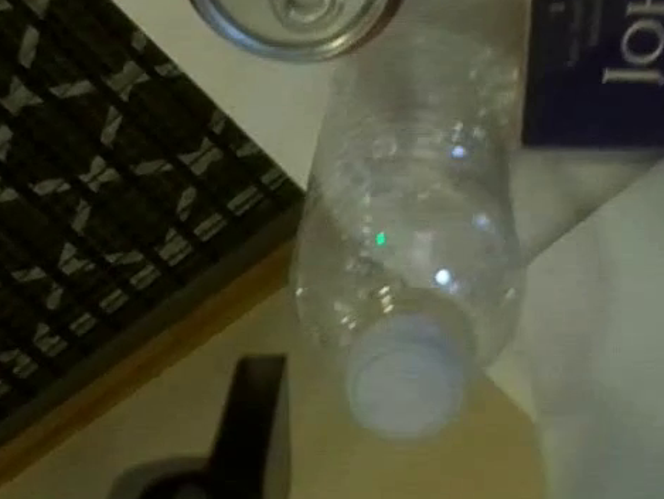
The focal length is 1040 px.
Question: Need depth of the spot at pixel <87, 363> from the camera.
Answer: 1.352 m

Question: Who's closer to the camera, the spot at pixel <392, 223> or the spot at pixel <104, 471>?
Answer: the spot at pixel <392, 223>

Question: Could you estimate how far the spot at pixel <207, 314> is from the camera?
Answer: 1.294 m

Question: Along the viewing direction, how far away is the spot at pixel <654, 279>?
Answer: 0.352 m

